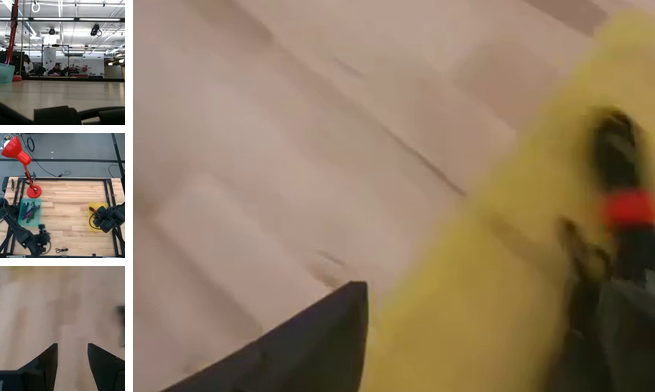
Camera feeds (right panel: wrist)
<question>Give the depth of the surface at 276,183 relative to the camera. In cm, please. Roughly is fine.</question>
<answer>around 30 centimetres</answer>
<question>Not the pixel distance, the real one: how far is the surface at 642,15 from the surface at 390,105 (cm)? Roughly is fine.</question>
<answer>around 16 centimetres</answer>
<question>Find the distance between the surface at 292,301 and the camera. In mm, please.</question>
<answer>around 282 millimetres</answer>
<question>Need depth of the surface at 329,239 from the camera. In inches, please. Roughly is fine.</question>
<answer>around 11 inches</answer>
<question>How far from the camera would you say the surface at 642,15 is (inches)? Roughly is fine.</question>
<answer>around 11 inches</answer>
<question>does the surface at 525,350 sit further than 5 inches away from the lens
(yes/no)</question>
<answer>yes</answer>
